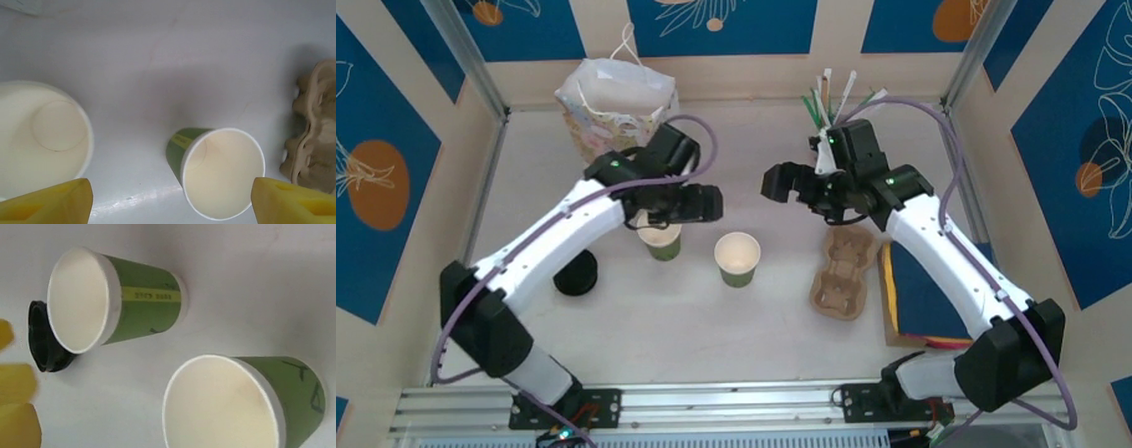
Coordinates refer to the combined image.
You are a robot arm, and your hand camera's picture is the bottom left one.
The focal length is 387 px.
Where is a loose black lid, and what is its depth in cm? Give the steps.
Position in the image: (44, 337)
Opposite edges: (28, 313), (61, 369)
Size in pixels = √((61 − 28)² + (369 − 313)²) = 65 px
Real size ≈ 8.5 cm
Distance from the camera = focal length × real size ÷ size in pixels = 387 × 8.5 ÷ 65 = 50.6 cm
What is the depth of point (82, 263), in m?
0.325
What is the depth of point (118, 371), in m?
0.451
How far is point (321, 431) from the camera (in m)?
0.304
